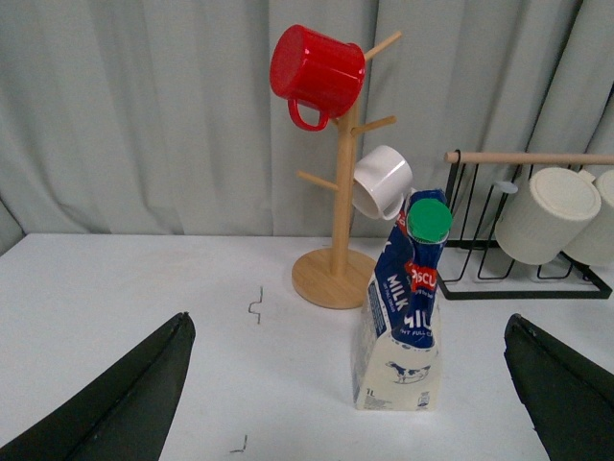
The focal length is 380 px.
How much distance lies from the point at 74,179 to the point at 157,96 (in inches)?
7.86

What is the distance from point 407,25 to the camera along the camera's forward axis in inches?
16.95

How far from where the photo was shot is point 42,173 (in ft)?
1.835

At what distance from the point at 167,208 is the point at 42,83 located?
0.729ft

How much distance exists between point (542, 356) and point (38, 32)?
1.902ft

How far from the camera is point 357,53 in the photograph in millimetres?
364

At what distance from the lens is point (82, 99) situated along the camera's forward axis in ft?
1.579

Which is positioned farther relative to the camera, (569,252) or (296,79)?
(569,252)

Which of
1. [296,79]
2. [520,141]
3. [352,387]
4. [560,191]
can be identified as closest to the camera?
[296,79]

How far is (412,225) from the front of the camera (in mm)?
272

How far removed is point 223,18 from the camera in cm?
43.9

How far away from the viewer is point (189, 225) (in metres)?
0.607

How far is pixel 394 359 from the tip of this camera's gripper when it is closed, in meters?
0.225

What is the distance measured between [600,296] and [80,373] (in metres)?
0.645

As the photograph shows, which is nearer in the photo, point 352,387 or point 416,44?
point 352,387

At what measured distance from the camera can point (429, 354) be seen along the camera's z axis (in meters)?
0.292

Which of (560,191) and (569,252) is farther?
(569,252)

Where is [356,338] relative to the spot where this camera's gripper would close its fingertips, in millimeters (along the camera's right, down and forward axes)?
(48, 96, 338)

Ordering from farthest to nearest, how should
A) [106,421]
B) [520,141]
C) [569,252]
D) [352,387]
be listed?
[520,141]
[569,252]
[352,387]
[106,421]

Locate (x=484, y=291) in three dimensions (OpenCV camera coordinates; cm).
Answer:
(23.7, 7.3, 50.7)

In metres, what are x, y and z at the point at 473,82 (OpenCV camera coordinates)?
(0.212, -0.196, 0.484)

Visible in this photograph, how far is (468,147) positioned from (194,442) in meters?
0.490

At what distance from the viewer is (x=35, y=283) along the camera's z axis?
0.518 metres

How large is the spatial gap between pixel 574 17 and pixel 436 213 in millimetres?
368

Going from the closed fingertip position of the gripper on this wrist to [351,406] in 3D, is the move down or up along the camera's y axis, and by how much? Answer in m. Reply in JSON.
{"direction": "down", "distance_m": 0.142}

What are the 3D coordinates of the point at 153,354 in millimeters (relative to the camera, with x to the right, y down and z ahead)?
(-32, 25, 80)

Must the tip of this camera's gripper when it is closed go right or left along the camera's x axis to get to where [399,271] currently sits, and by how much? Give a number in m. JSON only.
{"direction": "right", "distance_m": 0.072}
